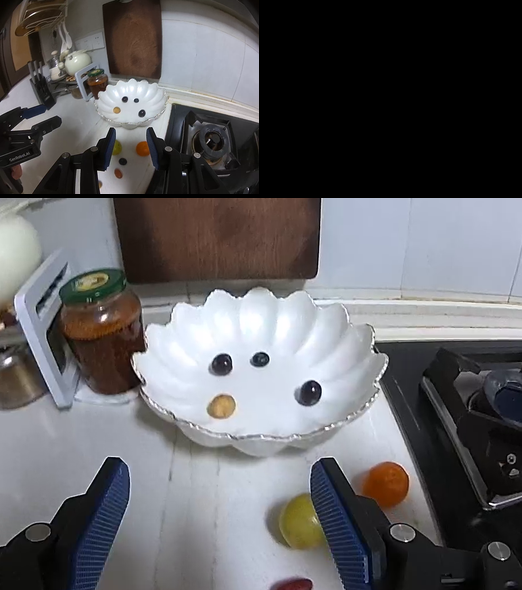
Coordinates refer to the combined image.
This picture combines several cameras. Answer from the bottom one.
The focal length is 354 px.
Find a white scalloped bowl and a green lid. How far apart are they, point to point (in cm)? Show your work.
White scalloped bowl: pixel (350, 350), depth: about 42.2 cm
Green lid: pixel (94, 286), depth: about 37.4 cm
Difference in the image plane: about 31.5 cm
Depth difference = 42.2 - 37.4 = 4.8 cm
Total distance = sqrt(difference in the image plane^2 + depth difference^2) = sqrt(31.5^2 + 4.8^2) = 31.9 cm
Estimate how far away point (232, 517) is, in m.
0.303
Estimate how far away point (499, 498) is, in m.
0.253
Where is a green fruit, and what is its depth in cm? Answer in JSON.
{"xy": [297, 521], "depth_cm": 25.3}
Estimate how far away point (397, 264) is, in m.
0.474
